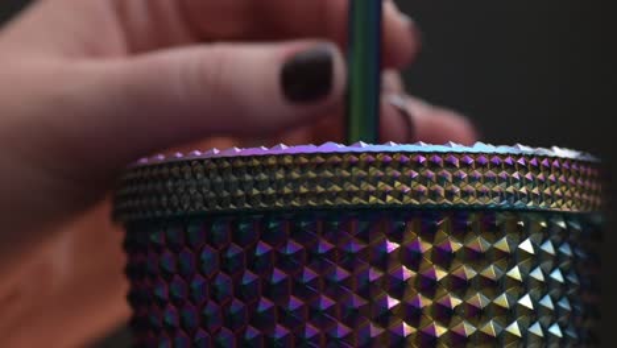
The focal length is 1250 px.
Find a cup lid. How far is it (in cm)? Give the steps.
Location: (359, 178)
Opposite edges: (121, 182), (596, 174)
Size in pixels = √((596 − 121)² + (182 − 174)²) = 475 px
Real size ≈ 10.2 cm
Depth = focal length × real size / size in pixels = 1250 × 10.2 / 475 = 26.8 cm
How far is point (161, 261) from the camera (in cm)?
28.3
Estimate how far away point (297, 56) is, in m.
0.384
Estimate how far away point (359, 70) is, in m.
0.333
